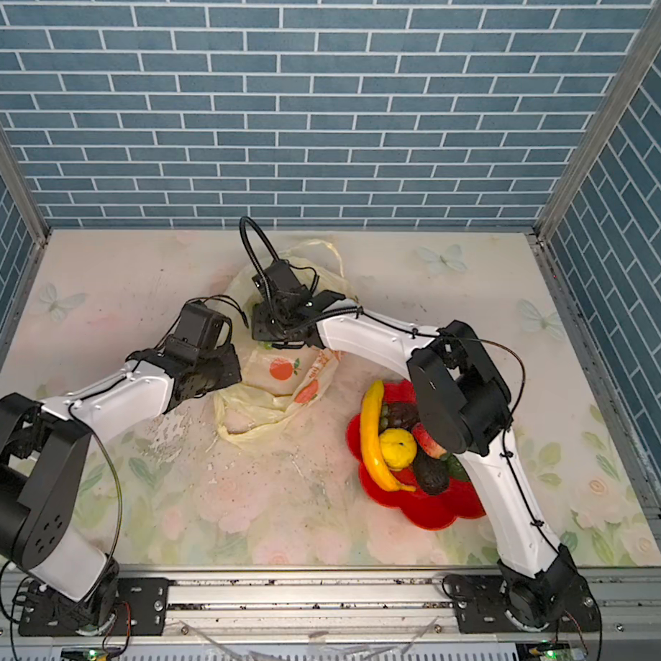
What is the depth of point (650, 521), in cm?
84.4
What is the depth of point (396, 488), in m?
0.831
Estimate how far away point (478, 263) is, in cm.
119.9
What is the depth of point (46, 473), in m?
0.454
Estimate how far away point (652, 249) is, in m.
0.928
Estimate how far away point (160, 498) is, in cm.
85.2
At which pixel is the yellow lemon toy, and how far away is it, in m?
(398, 447), 0.844 m
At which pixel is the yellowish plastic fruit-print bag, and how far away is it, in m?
(277, 386), 0.982 m
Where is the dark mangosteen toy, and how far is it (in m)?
(394, 415), 0.890 m
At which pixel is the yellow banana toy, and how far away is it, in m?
(370, 411), 0.872 m
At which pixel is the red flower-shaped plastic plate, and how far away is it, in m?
(442, 511), 0.807 m
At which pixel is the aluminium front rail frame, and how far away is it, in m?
(224, 638), 0.732 m
